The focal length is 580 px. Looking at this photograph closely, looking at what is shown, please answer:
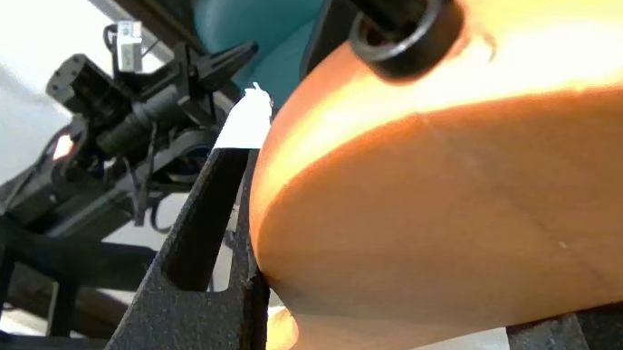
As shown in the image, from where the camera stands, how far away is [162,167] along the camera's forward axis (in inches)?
26.87

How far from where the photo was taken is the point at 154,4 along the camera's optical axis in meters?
1.65

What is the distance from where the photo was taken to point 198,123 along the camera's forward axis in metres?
0.65

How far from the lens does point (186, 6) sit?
1678mm

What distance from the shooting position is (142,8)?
1.65m

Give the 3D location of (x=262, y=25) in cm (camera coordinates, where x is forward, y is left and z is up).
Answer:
(160.0, 13.7, 41.6)

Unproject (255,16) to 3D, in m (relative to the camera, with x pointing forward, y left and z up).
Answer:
(1.587, 0.154, 0.438)

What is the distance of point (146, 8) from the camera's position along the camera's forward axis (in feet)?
5.41

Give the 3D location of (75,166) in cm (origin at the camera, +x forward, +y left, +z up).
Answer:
(67.3, 26.9, 1.0)

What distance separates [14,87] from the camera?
1500 mm

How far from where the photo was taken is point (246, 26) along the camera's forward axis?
5.231 feet

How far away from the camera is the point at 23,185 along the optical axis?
2.259 ft
